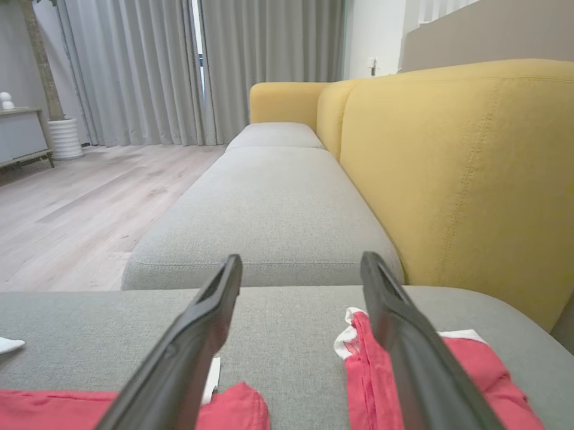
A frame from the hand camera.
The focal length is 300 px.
<question>Tell me the distance from the camera to the point at column 423, row 270. Give it in mm.</question>
<answer>556 mm</answer>
<question>Estimate how far the yellow backrest seen at column 482, row 167 lies from the point at column 552, row 366 in the physical scene. Give it in mm.</question>
<answer>284 mm</answer>
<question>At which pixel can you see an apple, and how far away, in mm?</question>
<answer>Not found</answer>
